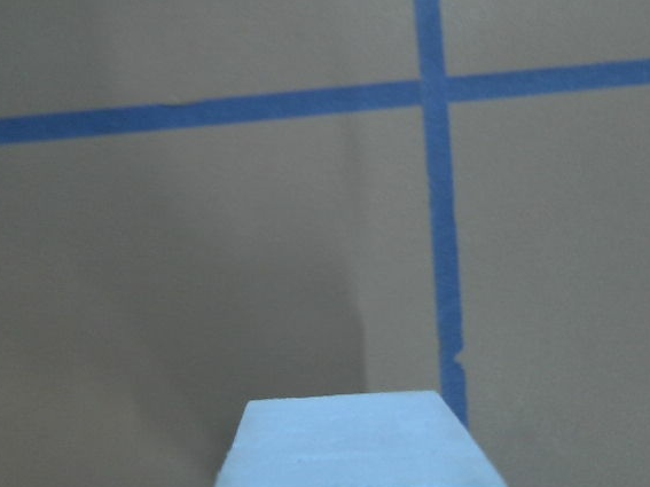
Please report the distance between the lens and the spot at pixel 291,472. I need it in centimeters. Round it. 13
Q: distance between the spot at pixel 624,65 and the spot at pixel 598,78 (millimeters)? 11
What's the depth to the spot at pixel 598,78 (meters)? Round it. 0.22
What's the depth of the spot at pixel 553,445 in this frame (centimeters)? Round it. 22
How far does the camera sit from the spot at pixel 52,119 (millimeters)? 211
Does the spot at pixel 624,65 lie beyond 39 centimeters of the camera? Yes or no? No.
